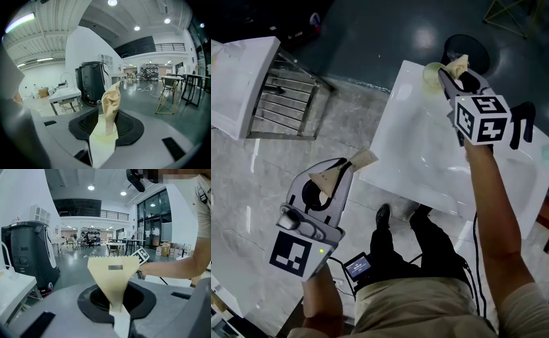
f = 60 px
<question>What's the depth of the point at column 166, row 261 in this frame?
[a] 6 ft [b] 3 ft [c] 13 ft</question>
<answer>a</answer>
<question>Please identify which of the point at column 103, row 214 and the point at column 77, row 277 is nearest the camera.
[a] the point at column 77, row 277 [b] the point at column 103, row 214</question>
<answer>a</answer>
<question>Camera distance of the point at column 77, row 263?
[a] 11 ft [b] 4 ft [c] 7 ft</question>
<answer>c</answer>
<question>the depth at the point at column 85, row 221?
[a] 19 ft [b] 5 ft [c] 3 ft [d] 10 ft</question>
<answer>a</answer>
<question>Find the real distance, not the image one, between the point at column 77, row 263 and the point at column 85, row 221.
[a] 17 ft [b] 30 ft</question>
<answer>a</answer>
